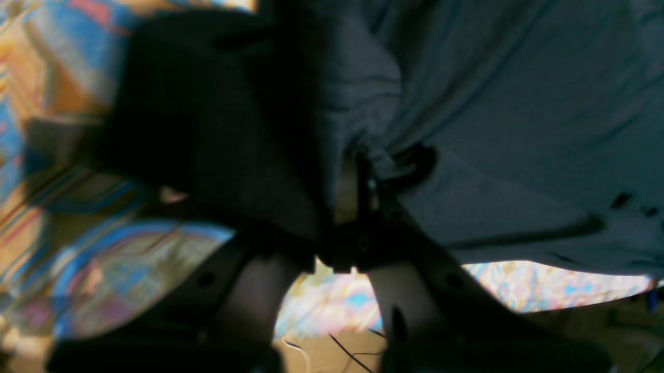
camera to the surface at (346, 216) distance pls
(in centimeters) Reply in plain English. It's 9.4cm away.
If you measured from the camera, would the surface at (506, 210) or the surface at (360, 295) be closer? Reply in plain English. The surface at (360, 295) sits closer.
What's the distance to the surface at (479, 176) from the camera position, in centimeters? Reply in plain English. The depth is 18.4cm.
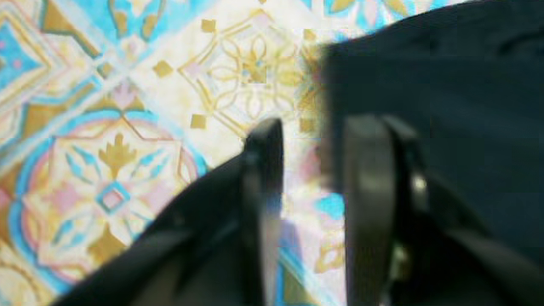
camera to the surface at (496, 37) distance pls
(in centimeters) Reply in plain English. It's 24.6cm away.
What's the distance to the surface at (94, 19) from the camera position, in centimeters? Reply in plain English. The depth is 24.9cm.
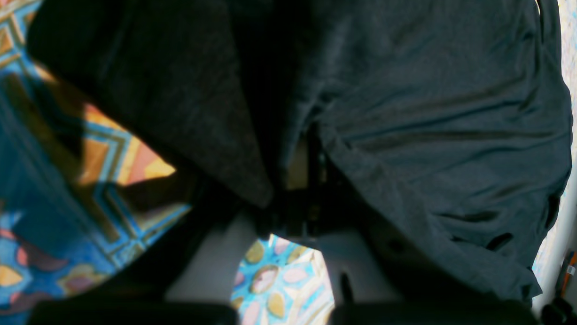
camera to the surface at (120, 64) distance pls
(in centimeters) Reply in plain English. It's 7.7cm away.
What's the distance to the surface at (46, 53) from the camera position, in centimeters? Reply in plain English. The depth is 7.1cm.
